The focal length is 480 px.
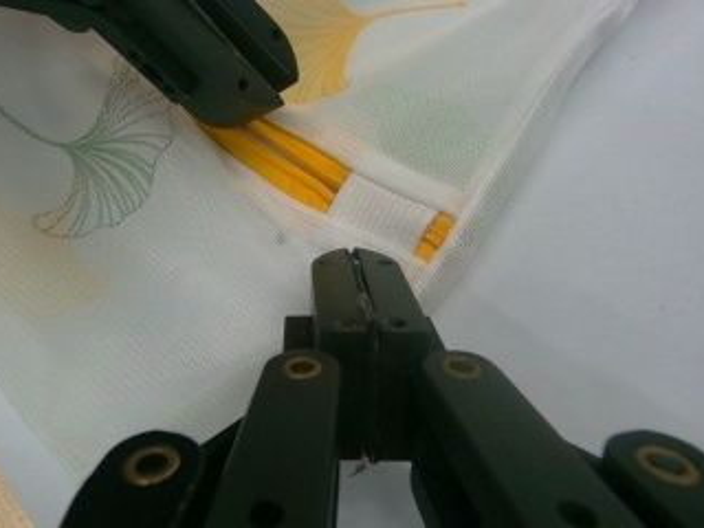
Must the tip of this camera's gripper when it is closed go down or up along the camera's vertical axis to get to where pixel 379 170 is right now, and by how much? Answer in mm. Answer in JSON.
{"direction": "up", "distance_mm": 31}

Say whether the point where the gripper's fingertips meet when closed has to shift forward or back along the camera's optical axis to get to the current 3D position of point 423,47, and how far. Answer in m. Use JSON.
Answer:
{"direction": "forward", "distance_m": 0.031}

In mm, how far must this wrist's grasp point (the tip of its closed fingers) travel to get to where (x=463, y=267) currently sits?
27

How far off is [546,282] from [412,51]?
0.077 meters

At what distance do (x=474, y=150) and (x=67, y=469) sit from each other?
134mm

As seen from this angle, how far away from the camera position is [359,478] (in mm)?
94

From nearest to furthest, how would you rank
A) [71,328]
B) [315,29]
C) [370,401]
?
[370,401], [71,328], [315,29]

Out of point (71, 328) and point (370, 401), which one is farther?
point (71, 328)

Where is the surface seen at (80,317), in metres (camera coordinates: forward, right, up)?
(0.128, -0.076, -0.015)

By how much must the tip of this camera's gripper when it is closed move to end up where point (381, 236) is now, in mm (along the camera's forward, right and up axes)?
(-4, 7, 13)

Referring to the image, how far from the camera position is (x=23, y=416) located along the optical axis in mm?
120

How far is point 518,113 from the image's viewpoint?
13.2cm

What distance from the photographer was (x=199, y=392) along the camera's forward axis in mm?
104

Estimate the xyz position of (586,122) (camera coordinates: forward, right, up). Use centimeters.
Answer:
(13.3, 6.2, 3.8)

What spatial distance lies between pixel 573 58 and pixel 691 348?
0.081m

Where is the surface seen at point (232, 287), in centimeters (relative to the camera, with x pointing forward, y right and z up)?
(12.6, -3.2, -0.6)

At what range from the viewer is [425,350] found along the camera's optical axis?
75mm

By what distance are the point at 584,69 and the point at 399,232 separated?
0.258 ft

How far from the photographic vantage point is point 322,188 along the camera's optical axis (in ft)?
0.426

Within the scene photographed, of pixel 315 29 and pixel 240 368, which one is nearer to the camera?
pixel 240 368

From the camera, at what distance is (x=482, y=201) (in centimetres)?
12.4

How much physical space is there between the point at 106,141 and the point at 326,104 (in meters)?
0.069

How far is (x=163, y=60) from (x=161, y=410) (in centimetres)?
8.4

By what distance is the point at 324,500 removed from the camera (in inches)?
1.88

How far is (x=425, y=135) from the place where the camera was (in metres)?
0.134

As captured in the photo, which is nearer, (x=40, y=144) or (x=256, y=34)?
(x=256, y=34)

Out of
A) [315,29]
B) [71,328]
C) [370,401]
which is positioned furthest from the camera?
[315,29]
